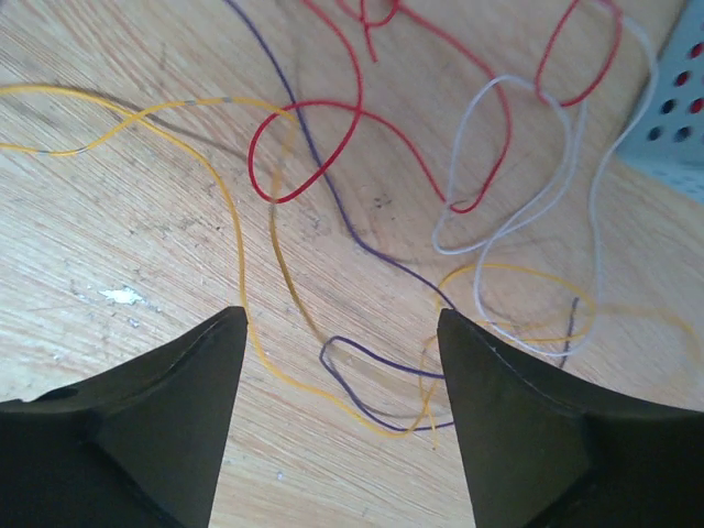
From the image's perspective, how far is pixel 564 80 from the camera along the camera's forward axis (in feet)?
0.757

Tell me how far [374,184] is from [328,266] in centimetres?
4.8

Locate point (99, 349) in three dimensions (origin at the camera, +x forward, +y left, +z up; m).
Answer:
(0.202, 0.120, -0.039)

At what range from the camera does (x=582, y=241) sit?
10.69 inches

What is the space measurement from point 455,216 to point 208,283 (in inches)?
5.28

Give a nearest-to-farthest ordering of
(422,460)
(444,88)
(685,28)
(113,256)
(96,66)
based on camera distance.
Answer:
(96,66) < (113,256) < (444,88) < (685,28) < (422,460)

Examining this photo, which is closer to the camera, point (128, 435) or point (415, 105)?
point (128, 435)

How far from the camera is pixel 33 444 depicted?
4.9 centimetres

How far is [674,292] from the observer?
315 millimetres

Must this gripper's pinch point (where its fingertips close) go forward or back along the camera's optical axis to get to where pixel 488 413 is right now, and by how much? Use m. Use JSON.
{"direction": "back", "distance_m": 0.050}

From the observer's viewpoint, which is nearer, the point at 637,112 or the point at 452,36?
the point at 452,36

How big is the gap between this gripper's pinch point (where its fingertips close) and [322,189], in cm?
8.3

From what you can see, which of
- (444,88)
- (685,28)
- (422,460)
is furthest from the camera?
(422,460)

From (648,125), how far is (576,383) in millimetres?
217

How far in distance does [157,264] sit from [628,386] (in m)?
0.347

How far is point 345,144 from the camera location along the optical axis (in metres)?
0.206

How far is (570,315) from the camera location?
0.290 meters

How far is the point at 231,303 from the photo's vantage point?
21.4cm

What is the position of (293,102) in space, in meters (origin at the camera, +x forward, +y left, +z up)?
(0.192, 0.027, 0.073)

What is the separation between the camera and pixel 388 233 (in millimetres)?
228

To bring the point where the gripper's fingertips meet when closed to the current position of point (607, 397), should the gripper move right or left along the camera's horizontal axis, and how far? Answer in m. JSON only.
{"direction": "right", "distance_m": 0.051}

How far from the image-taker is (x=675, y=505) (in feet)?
0.159

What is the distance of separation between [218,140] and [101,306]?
0.093 metres

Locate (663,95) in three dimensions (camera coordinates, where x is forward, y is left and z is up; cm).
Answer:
(23.3, -16.9, 9.4)

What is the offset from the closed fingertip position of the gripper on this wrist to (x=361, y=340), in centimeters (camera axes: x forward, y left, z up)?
(9.6, -0.9, -2.4)

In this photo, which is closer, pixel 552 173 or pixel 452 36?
pixel 452 36

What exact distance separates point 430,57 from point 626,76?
12.3 cm
